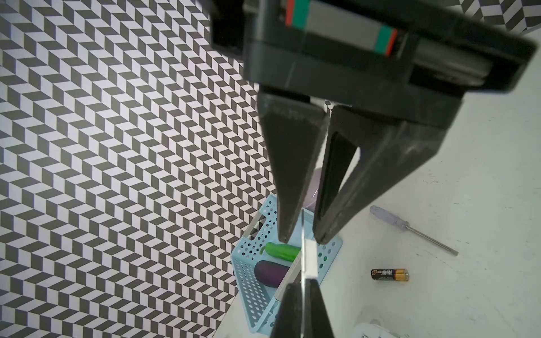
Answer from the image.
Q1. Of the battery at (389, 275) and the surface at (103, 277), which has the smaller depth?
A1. the battery at (389, 275)

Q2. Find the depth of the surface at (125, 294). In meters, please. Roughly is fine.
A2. ~0.47 m

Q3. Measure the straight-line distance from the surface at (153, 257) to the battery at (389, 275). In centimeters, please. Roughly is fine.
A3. ~54 cm

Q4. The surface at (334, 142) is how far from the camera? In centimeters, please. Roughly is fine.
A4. ~11 cm

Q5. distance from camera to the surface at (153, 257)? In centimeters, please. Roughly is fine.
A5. ~49 cm

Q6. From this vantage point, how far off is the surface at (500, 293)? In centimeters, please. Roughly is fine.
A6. ~18 cm

